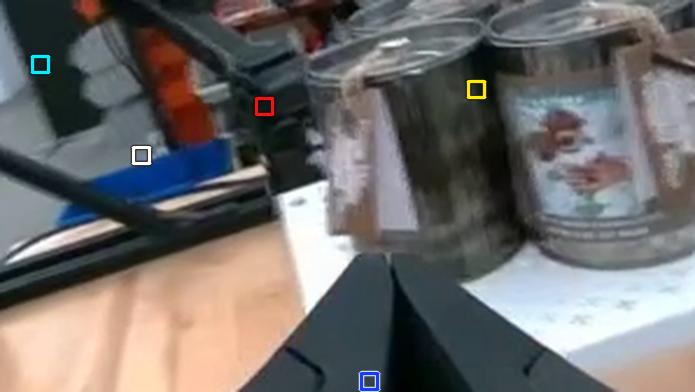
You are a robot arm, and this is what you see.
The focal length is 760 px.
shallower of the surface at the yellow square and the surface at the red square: the surface at the yellow square
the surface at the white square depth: 307.0 cm
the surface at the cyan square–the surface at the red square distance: 346.1 cm
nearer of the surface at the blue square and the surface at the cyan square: the surface at the blue square
